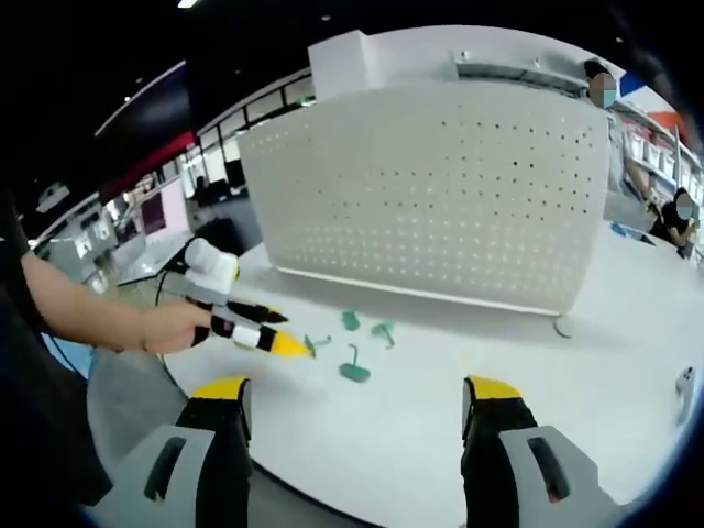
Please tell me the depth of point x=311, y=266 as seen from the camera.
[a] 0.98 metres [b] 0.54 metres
b
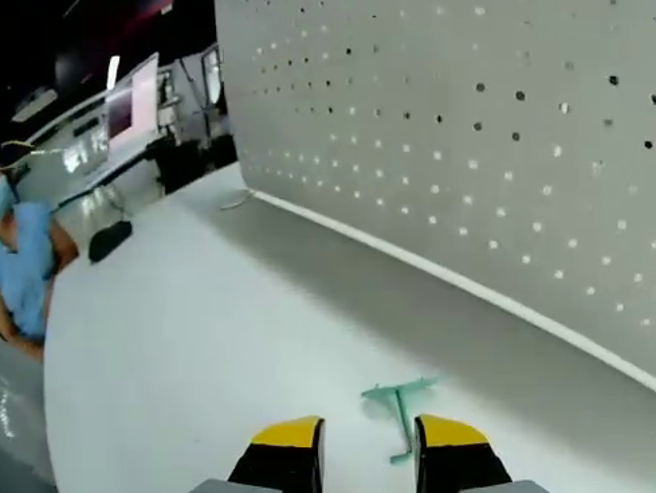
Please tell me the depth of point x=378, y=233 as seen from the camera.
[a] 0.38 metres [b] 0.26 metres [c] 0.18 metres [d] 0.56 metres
b
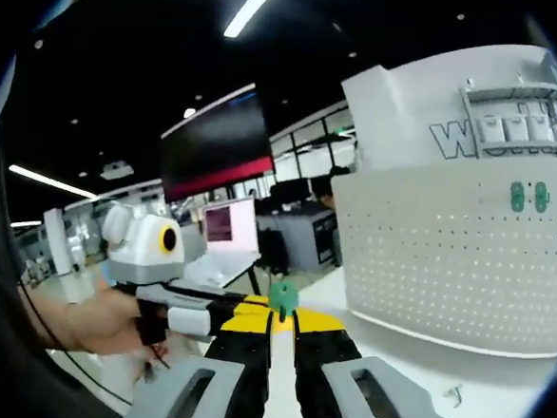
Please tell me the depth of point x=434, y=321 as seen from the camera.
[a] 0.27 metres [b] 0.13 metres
a
